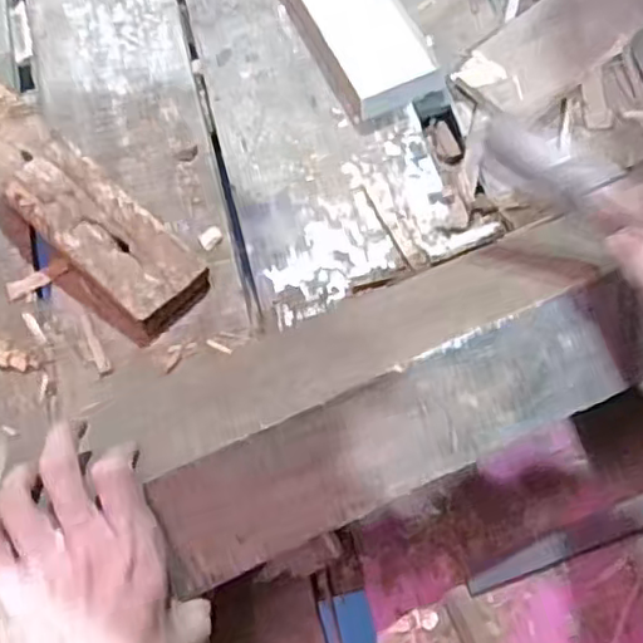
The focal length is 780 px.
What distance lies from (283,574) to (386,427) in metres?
0.175

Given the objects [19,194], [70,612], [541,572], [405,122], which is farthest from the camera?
[405,122]

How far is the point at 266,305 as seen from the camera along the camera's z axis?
0.632 m

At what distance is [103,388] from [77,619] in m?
0.250

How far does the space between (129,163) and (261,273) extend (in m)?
0.158

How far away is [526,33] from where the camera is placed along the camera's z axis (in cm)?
70.2

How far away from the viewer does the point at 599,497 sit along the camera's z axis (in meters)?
0.570

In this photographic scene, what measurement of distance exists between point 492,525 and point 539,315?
0.195 metres

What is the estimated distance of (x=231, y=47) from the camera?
28.62 inches

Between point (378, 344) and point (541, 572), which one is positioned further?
point (541, 572)

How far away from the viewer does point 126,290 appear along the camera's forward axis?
608 mm

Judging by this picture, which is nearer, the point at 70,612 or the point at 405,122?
the point at 70,612

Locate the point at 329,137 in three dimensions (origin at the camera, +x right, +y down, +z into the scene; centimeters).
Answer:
(0.8, -16.4, 68.7)

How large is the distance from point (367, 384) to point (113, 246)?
0.272 m

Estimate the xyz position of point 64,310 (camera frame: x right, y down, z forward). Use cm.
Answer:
(-20.1, -1.0, 64.7)

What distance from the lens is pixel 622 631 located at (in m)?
0.539

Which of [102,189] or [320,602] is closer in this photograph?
[320,602]

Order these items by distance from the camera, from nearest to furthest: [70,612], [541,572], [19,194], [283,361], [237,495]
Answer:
[70,612] < [237,495] < [283,361] < [541,572] < [19,194]

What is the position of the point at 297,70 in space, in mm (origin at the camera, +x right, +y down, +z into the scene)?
(-22, -232, 714)

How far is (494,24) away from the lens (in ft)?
2.344

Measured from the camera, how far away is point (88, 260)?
0.611 m

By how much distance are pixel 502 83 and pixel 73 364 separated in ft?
1.398

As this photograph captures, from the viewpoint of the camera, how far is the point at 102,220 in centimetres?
61.6
